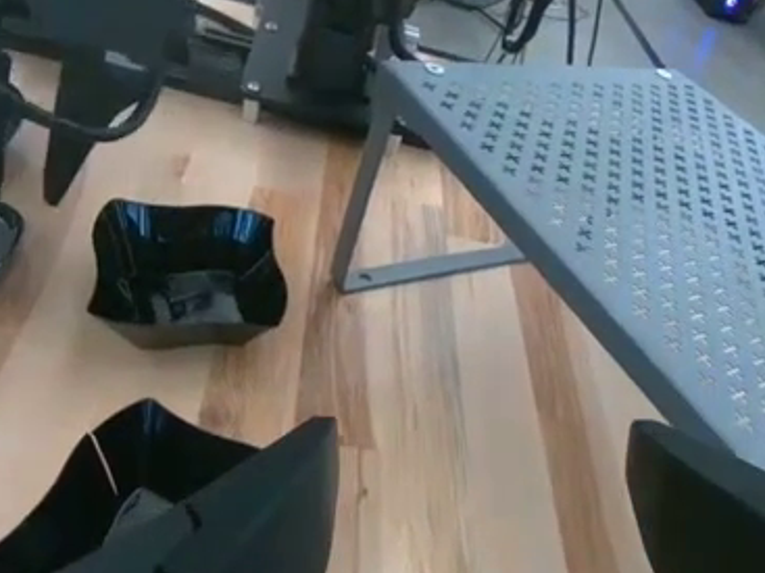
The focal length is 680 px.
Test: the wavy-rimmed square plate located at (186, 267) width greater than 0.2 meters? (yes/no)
no
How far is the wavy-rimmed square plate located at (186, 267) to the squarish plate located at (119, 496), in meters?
0.147
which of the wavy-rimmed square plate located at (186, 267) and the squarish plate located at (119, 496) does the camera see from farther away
wavy-rimmed square plate
